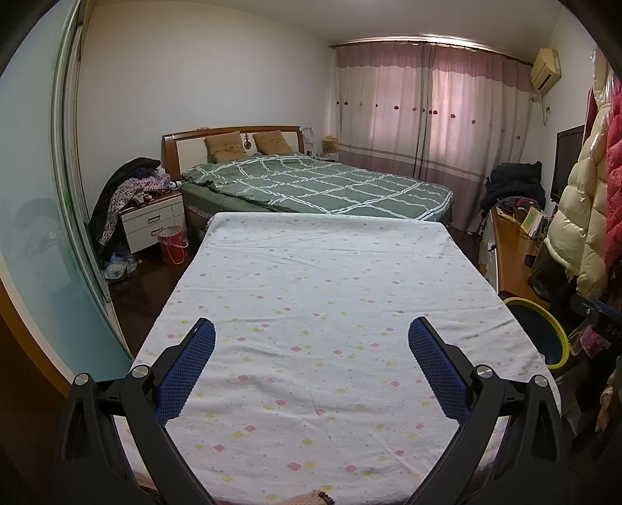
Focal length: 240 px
How far does the flowered tablecloth seen at <311, 280> lie from the point of view of this shot?
41 cm.
From where this photo was taken, how far away is point <205, 190>?
176 cm.
distance from point <331, 74> to the flowered tablecloth seen at <311, 280>?
403 cm.
which of point <231, 98> and point <336, 80> does the camera see from farther away
Point <336, 80>.
How far is point <266, 413> from where the picture was taken?
20 cm.
How far away does point <289, 91> sit from the point where this was shot?
275 cm.
